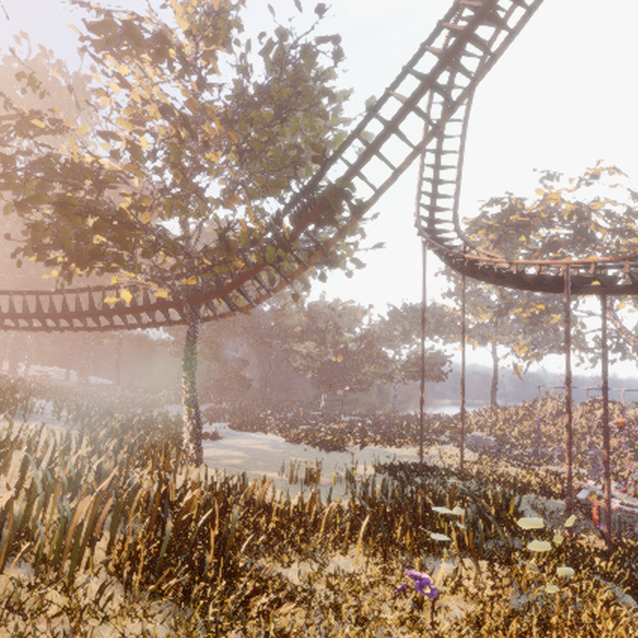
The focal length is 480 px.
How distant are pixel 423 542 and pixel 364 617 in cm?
559

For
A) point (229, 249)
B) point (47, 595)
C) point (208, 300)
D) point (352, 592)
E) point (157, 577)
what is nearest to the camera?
point (47, 595)

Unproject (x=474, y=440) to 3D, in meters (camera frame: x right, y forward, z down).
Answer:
(14.80, 48.61, 11.86)

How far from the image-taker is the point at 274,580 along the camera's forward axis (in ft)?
27.5

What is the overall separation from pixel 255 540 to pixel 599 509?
56.1ft

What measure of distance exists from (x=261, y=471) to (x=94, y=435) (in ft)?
32.1

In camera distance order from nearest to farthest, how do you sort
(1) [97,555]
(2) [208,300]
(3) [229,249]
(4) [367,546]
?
(1) [97,555]
(4) [367,546]
(3) [229,249]
(2) [208,300]

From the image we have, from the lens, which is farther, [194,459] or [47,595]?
[194,459]

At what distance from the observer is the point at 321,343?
73437 millimetres

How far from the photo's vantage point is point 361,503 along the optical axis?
14549 millimetres

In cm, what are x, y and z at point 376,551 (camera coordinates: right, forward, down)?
(140, 1238, 595)

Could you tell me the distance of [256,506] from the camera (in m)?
12.5

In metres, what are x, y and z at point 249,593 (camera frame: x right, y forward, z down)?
(-1.02, 6.62, 3.87)

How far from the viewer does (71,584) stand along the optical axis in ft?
17.8

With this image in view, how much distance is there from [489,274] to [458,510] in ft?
44.5

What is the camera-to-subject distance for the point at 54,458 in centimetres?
974

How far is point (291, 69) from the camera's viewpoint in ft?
69.4

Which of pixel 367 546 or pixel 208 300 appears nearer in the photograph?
pixel 367 546

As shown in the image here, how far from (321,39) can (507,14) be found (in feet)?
34.2

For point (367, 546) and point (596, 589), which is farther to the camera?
point (367, 546)

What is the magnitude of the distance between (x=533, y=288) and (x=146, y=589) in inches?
700

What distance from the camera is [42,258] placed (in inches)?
644

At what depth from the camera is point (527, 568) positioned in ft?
33.6
